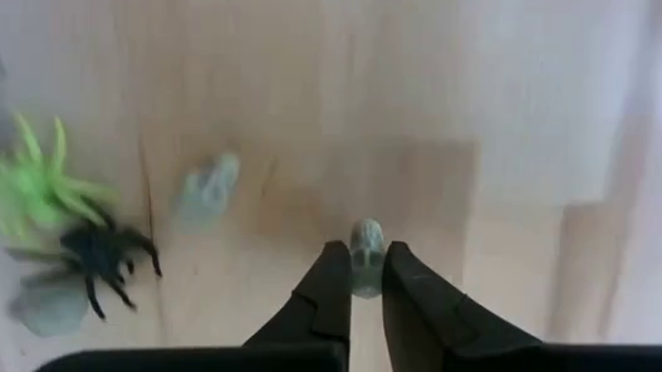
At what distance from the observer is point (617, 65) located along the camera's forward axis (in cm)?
11.1

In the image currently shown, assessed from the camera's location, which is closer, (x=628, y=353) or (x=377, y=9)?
(x=628, y=353)

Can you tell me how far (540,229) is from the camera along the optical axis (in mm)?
121

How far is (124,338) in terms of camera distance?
0.11 meters

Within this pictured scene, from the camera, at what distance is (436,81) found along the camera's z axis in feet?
0.35

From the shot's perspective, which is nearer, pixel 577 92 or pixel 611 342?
pixel 577 92

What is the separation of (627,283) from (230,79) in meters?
0.14

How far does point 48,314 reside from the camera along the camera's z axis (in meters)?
0.11

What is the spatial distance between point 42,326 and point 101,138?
5.4cm

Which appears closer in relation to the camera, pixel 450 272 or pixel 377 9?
pixel 377 9

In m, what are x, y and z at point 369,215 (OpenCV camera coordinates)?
(0.011, 0.008, 0.114)

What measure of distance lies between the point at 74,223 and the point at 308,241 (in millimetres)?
59

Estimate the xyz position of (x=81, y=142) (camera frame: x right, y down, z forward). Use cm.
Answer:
(-6.0, -1.0, 9.9)

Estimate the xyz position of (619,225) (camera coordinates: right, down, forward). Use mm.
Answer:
(91, 12, 125)

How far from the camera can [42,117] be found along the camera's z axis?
0.10 m

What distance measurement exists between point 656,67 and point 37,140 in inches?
6.41

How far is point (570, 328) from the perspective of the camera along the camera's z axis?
13.3 cm

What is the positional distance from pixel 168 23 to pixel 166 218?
0.156 feet

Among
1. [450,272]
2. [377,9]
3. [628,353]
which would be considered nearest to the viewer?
[628,353]

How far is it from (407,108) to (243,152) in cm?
4.4

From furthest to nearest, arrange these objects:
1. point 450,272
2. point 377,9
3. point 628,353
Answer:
point 450,272 > point 377,9 > point 628,353

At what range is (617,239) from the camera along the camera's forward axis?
0.413ft

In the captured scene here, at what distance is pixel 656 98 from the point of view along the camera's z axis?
114mm
